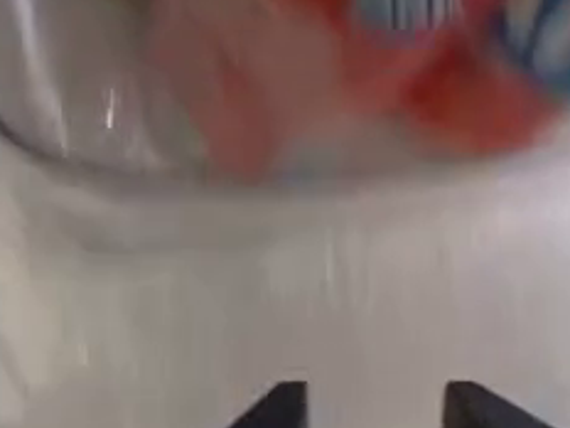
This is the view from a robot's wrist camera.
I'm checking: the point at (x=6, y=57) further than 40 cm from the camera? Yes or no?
no
